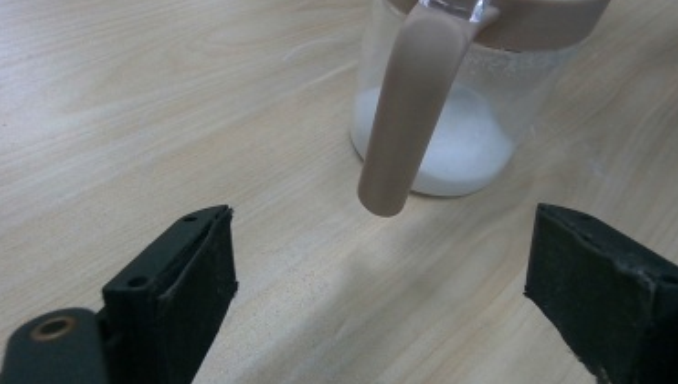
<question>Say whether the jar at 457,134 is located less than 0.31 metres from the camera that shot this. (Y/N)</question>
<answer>Y</answer>
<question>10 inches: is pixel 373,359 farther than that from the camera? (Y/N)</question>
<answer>N</answer>
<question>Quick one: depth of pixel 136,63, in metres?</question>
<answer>It's 0.22 metres away.</answer>
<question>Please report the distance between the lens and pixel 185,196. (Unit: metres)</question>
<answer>Looks like 0.17 metres.</answer>
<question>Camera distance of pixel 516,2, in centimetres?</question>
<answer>It's about 11 centimetres away.</answer>
